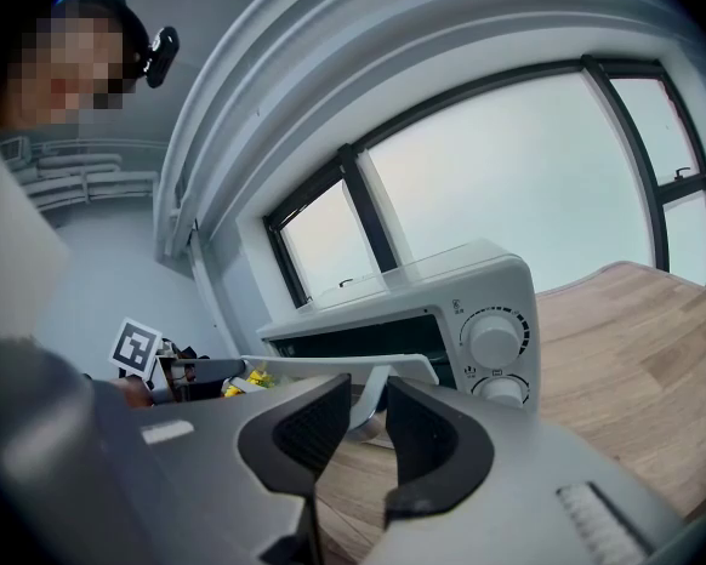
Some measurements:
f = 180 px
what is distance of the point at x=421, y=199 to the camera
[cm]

approx. 90.2 cm

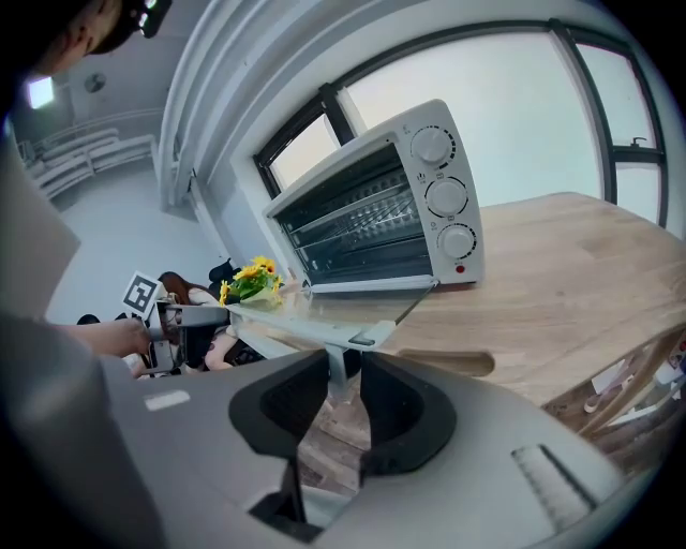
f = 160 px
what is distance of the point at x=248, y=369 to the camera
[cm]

approx. 6.6 cm

